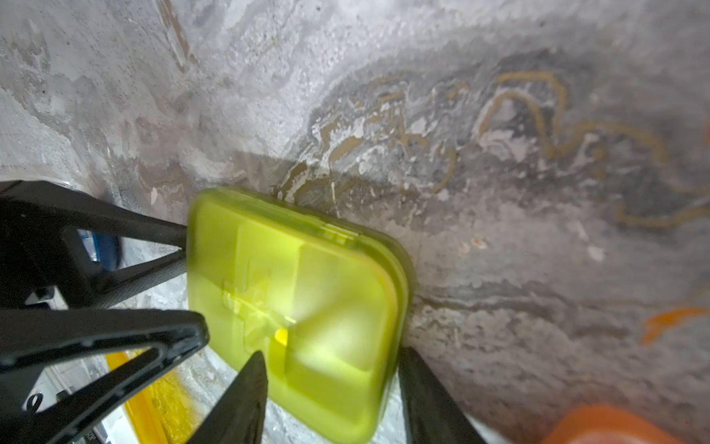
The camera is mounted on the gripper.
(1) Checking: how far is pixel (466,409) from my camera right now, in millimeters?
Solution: Roughly 94 millimeters
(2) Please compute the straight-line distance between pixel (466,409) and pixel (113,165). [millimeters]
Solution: Roughly 247 millimeters
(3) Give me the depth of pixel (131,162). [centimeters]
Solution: Roughly 16.7 centimeters
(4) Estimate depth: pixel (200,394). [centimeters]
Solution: Roughly 18.0 centimeters
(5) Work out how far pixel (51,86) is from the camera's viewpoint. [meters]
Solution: Roughly 0.209 meters
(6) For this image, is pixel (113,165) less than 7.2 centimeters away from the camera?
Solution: No
